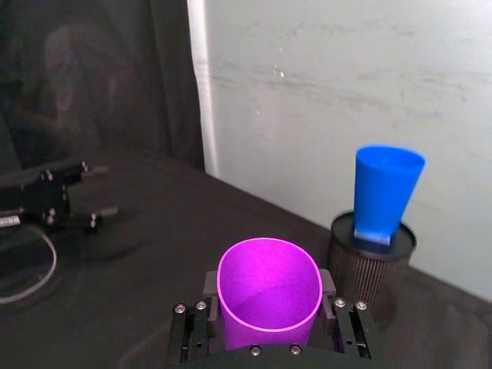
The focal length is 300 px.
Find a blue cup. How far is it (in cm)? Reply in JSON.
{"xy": [388, 171], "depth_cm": 26.7}
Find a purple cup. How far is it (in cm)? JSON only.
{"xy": [269, 278], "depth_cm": 17.2}
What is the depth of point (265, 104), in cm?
85.5
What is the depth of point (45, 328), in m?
0.324
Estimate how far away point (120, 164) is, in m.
0.734
